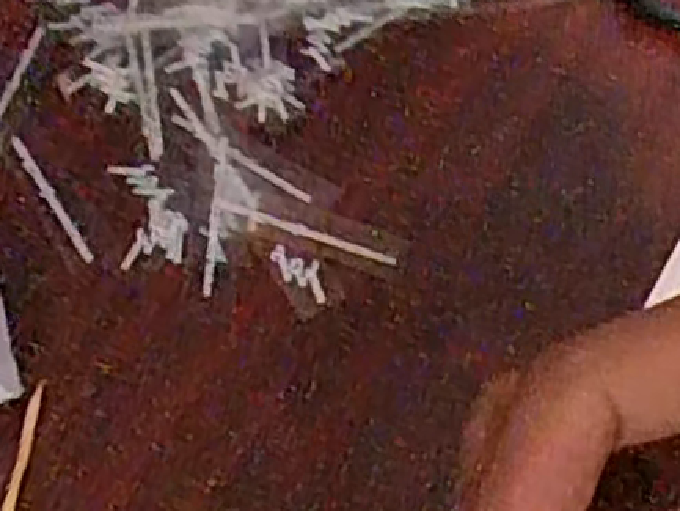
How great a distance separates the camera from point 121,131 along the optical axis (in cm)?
35.2

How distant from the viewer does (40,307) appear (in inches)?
12.61

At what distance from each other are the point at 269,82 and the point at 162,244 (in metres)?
0.067

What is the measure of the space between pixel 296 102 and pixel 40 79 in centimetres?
8.6

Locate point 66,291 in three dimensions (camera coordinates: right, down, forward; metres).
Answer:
(-0.078, 0.010, 0.323)

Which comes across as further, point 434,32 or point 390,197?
point 434,32

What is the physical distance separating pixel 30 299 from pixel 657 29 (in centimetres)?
21.3

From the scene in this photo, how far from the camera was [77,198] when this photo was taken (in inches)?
13.39

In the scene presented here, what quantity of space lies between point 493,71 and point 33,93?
152 millimetres

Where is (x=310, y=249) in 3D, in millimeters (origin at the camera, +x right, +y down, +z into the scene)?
(-9, -2, 323)

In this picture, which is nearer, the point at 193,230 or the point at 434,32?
the point at 193,230

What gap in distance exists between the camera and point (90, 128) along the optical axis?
35.5 cm

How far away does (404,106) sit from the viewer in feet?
1.147

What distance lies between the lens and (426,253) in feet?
1.042

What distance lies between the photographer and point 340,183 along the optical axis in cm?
33.5

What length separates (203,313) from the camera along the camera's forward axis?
1.039 ft

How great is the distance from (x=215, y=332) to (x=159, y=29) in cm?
11.8

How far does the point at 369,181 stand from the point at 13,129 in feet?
0.382

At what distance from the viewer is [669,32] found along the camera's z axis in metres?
0.345

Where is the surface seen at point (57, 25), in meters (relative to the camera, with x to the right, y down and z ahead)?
(-0.097, -0.079, 0.377)
